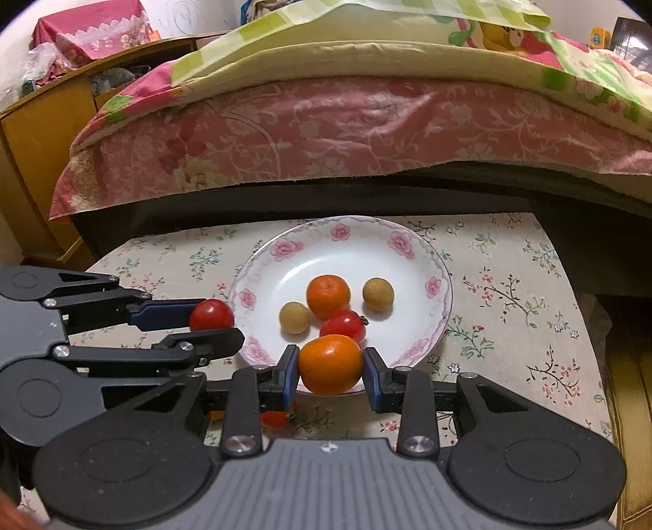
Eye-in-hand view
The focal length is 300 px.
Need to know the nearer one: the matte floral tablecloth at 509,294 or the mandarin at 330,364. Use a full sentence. The matte floral tablecloth at 509,294 and the mandarin at 330,364 differ in depth, and the closer of them is the mandarin.
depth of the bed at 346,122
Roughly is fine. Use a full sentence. The range from the camera to the bed at 346,122 is 28 centimetres.
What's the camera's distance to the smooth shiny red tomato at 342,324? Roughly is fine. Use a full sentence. From where the picture was taken, the smooth shiny red tomato at 342,324 is about 22 centimetres away.
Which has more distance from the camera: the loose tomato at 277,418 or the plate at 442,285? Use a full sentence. Looking at the plate at 442,285 and the loose tomato at 277,418, the one further back is the plate.
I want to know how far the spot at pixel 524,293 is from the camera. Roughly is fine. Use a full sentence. The image puts the spot at pixel 524,293 at a depth of 24 centimetres.
